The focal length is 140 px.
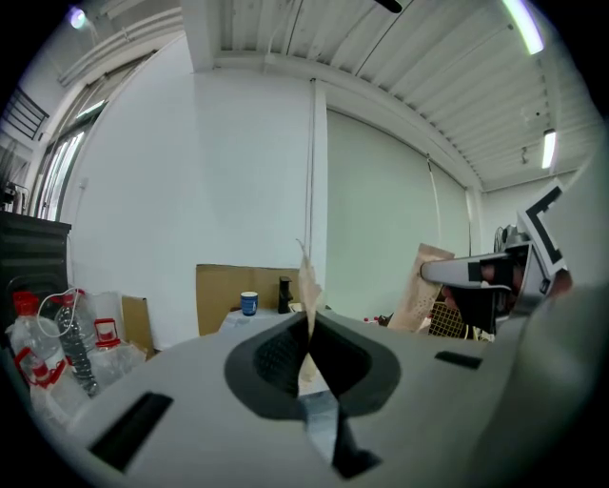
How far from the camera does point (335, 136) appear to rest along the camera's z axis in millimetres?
1120

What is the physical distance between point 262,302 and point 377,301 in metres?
0.959

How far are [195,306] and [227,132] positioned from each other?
3.422 feet

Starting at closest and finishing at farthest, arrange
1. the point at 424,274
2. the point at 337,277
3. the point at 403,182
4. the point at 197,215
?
the point at 424,274 → the point at 197,215 → the point at 337,277 → the point at 403,182

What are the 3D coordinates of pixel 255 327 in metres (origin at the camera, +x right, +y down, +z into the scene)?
(-0.031, 0.052, 0.078)

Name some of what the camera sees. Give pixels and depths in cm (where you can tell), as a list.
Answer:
- cup (248, 303): 55.0 cm
- packet (306, 281)

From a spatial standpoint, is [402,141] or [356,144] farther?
[402,141]

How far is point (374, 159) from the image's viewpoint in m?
1.227

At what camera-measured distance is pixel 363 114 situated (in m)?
1.205

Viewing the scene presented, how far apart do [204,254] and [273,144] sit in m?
0.772

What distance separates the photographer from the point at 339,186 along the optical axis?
1077mm

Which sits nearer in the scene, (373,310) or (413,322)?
(413,322)

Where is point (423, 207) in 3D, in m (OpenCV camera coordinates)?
(1.414, -0.431, 1.406)

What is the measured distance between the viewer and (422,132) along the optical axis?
4.318ft

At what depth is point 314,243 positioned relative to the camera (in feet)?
2.608

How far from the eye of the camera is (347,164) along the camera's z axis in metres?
1.124

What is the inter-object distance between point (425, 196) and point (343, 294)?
161.2 centimetres

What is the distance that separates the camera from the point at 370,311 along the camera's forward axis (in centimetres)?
108.4
